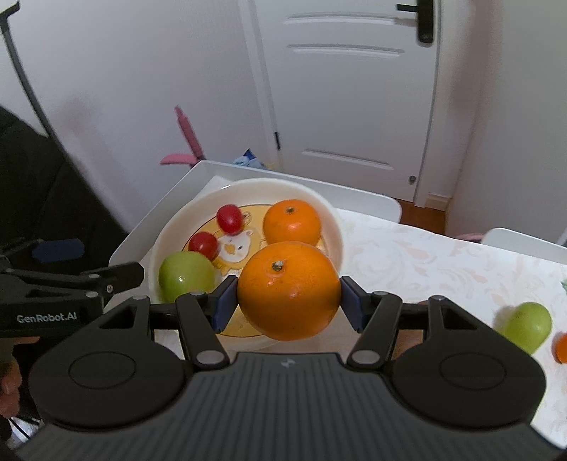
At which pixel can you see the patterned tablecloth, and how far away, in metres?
[443, 262], 0.237 metres

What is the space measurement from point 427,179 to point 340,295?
1231 millimetres

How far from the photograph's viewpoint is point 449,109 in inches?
33.37

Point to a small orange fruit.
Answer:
[562, 348]

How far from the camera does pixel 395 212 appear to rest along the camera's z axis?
268mm

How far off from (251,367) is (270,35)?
1223 millimetres

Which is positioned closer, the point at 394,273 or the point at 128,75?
the point at 394,273

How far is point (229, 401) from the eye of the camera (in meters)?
0.042

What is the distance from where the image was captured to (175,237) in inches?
11.05

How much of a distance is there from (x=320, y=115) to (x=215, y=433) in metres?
1.256

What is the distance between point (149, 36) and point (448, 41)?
1006mm

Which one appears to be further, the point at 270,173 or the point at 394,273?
the point at 270,173

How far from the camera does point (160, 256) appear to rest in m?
0.255

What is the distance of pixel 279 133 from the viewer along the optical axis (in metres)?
1.346

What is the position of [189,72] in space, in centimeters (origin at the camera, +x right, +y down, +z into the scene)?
(-34.7, -52.3, 79.4)

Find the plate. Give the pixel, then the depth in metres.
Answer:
[269,184], 0.308 metres

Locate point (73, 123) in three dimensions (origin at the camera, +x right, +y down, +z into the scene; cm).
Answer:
(-55.2, -24.7, 48.4)

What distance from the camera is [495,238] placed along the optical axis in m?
0.222

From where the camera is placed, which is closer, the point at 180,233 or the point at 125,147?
the point at 180,233

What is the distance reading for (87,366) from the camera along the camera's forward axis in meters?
0.042
